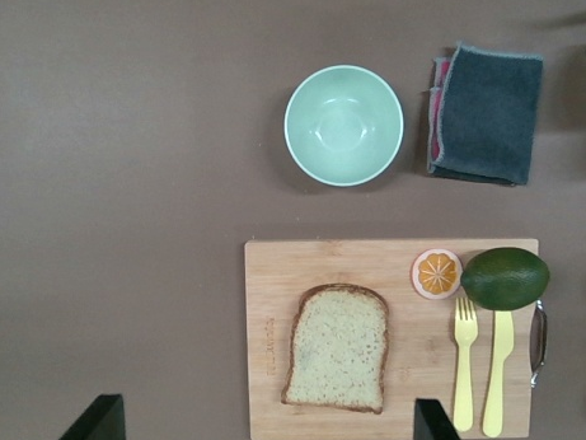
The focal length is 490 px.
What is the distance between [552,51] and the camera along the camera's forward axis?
53.3 cm

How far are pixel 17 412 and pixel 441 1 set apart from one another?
0.683m

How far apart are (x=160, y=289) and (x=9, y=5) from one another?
35.2 cm

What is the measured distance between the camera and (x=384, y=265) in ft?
1.800

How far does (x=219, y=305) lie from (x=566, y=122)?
17.45 inches

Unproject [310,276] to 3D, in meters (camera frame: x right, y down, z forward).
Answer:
(0.020, 0.064, 0.553)

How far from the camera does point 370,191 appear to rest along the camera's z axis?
21.80 inches

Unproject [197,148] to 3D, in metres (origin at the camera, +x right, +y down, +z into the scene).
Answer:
(-0.106, -0.080, 0.555)

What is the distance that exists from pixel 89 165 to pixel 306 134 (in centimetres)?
24.8

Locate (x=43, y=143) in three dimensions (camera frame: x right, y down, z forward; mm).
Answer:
(-280, -86, 559)

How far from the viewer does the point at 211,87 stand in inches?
21.58

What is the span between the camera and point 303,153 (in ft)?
1.712

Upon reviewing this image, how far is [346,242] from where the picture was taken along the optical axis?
0.549 meters

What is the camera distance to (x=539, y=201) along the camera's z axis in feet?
1.799

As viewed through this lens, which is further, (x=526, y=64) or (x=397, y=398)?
(x=397, y=398)

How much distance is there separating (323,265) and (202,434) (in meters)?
0.254

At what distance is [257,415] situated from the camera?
1.877 feet

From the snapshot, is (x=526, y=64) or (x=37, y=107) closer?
(x=526, y=64)

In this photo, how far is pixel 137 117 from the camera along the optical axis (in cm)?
55.3

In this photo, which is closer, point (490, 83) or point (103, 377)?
point (490, 83)

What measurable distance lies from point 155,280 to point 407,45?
38.7cm
